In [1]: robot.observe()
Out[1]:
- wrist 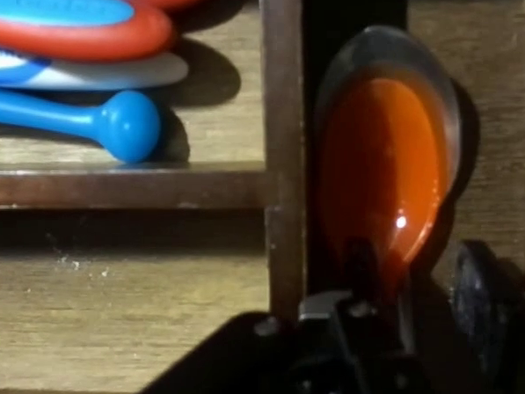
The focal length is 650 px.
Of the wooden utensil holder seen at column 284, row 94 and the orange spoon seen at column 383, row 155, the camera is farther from the orange spoon.
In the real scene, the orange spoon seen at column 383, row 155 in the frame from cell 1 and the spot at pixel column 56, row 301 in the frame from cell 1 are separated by 4.3 inches, point to point.
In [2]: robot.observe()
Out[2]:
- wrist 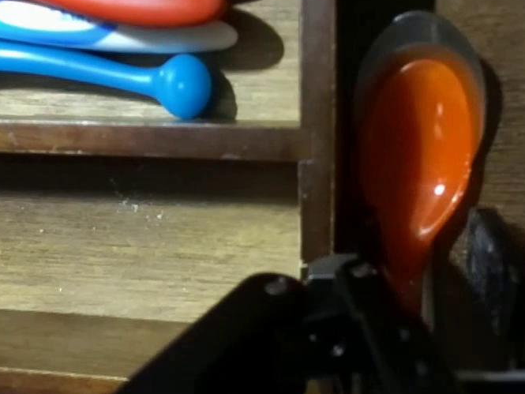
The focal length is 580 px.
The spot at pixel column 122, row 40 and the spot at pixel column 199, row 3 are 1.2 inches apart.
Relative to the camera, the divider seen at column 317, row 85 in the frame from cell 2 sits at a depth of 5.6 inches.
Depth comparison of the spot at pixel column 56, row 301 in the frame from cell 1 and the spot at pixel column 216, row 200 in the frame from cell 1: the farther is the spot at pixel column 56, row 301 in the frame from cell 1.
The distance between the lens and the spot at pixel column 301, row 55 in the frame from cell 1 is 5.6 inches.
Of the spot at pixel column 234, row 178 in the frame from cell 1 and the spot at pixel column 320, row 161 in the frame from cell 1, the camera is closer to the spot at pixel column 234, row 178 in the frame from cell 1.
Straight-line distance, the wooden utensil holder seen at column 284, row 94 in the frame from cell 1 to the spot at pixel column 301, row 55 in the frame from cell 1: 0.4 inches.
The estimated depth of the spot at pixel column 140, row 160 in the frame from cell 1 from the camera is 7.3 inches.
